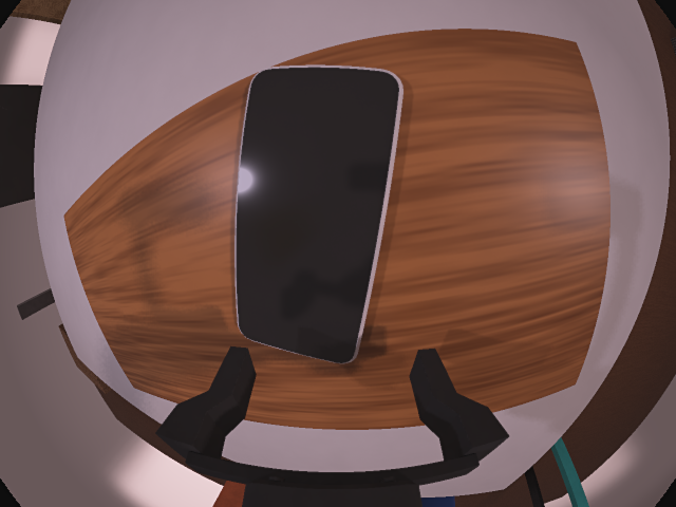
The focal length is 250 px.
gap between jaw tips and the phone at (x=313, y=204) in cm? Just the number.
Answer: 7.6
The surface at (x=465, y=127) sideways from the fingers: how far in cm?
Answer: right by 6.2
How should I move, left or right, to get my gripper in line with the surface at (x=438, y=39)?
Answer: right
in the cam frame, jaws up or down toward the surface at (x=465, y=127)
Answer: up
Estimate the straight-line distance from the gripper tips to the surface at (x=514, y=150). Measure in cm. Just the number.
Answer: 13.7
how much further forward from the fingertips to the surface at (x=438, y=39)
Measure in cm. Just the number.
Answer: 4.7
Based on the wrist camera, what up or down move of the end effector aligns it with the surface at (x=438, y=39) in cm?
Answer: up by 15.3
